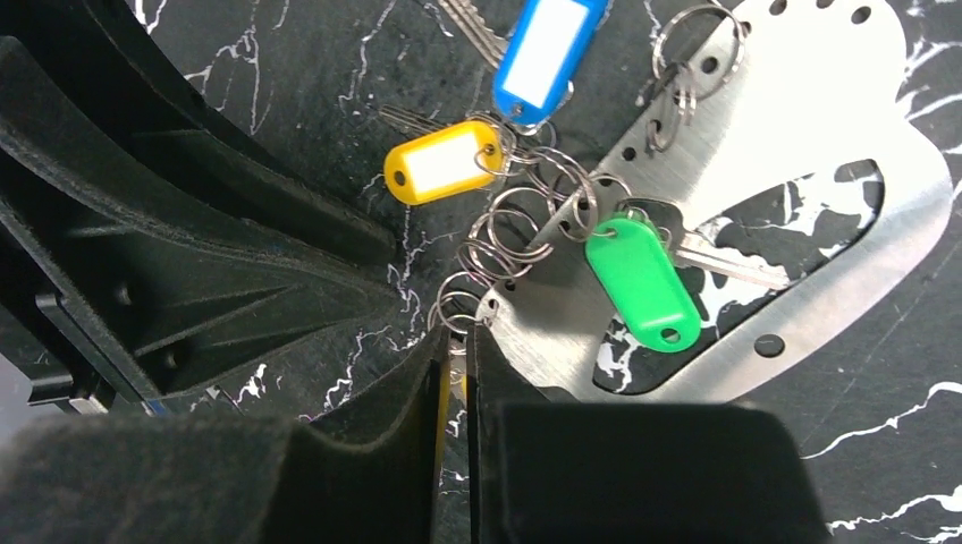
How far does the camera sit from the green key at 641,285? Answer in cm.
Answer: 15.0 cm or so.
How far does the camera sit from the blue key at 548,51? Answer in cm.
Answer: 14.4 cm or so.
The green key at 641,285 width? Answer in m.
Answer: 0.022 m wide.
